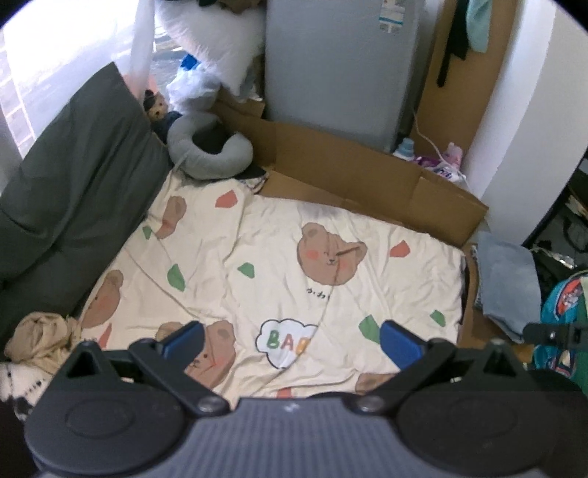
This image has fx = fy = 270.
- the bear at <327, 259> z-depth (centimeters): 69.2
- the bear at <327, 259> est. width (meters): 0.165
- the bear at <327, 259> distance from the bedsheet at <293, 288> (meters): 0.124
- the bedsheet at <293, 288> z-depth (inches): 25.0
